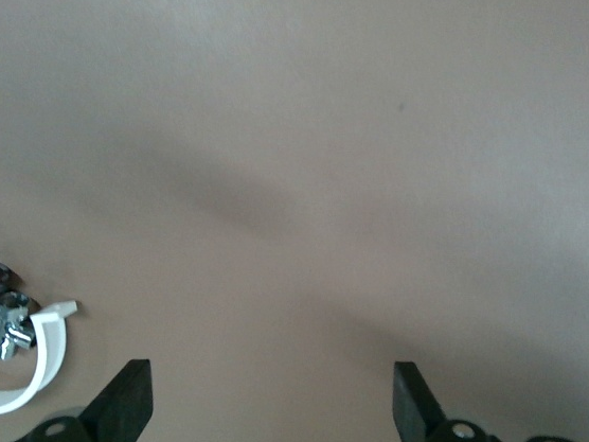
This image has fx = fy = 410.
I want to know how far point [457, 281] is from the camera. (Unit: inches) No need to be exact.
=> 12in
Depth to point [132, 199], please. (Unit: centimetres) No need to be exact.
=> 32cm
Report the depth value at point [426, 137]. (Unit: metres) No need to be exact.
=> 0.28m
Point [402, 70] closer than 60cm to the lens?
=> yes
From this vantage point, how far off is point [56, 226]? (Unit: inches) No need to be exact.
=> 13in
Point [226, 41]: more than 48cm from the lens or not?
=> no
